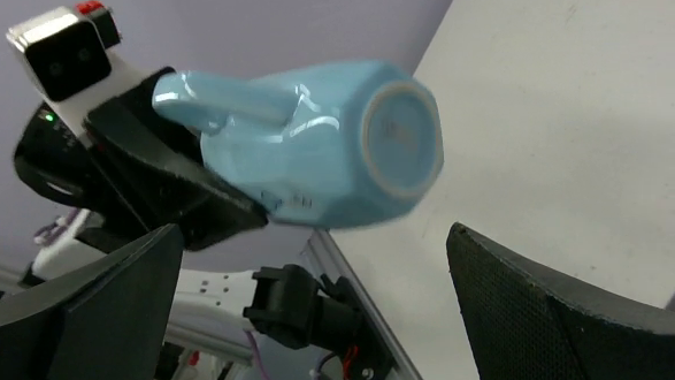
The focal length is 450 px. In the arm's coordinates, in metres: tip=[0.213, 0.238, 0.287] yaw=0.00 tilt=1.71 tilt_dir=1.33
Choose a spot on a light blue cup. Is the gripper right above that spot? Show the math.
Light blue cup: pixel (334, 144)
Spot straight below the gripper: below the image
Error right in the image ≈ 0.020 m
Error up in the image ≈ 0.020 m
Image right, in the arm's axes = (cos(yaw), sin(yaw)) = (cos(0.00), sin(0.00)) = (1.000, 0.000)
Image up, in the arm's axes = (-sin(yaw), cos(yaw)) = (0.000, 1.000)
Move = error right × image right + error up × image up = 0.020 × (1.000, 0.000) + 0.020 × (0.000, 1.000) = (0.020, 0.020) m
Target = tip + move = (0.213, 0.238) + (0.020, 0.020) = (0.233, 0.258) m
Length of the move = √(0.020² + 0.020²) = 0.028 m
Lined up (within 0.02 m)? 0.028 ≥ 0.02, so no
